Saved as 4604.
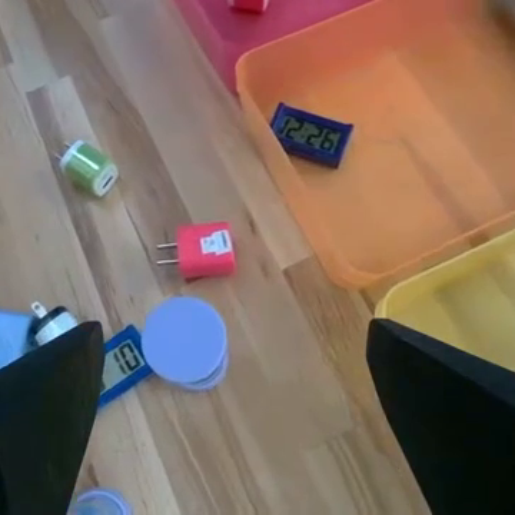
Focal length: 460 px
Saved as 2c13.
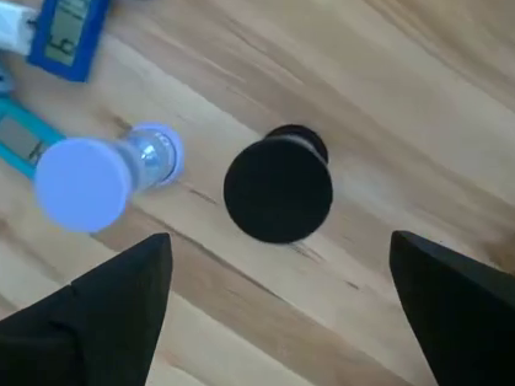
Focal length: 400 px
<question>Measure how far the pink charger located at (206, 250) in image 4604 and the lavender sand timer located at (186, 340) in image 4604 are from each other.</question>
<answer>9.8 centimeters.</answer>
